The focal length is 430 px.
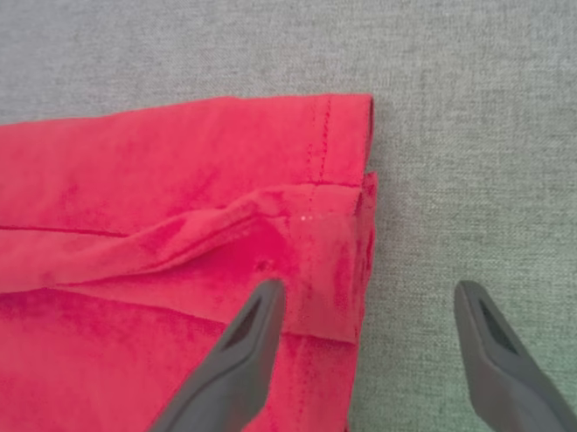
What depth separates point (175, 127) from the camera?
154 mm

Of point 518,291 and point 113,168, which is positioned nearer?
point 518,291

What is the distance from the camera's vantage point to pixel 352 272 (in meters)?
0.114

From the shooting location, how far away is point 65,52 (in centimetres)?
21.2

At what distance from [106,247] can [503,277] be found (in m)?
0.120

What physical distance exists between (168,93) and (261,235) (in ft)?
0.277

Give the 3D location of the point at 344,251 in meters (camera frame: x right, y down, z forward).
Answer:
(0.015, 0.010, 0.114)

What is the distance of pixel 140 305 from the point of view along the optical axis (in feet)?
0.473

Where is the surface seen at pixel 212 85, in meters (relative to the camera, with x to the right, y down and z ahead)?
(-0.029, -0.050, 0.174)

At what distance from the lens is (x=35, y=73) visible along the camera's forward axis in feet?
0.703

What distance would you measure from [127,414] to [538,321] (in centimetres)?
12.6

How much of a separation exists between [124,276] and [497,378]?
0.376ft

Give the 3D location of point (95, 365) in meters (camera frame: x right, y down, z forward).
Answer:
(-0.060, 0.048, 0.148)

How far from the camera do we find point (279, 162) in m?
0.136

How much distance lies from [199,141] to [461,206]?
87mm

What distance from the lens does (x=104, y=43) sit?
205 millimetres

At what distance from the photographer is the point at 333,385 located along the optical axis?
0.116 metres

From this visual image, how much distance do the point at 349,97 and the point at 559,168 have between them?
68 mm

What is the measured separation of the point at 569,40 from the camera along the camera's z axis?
0.132 meters
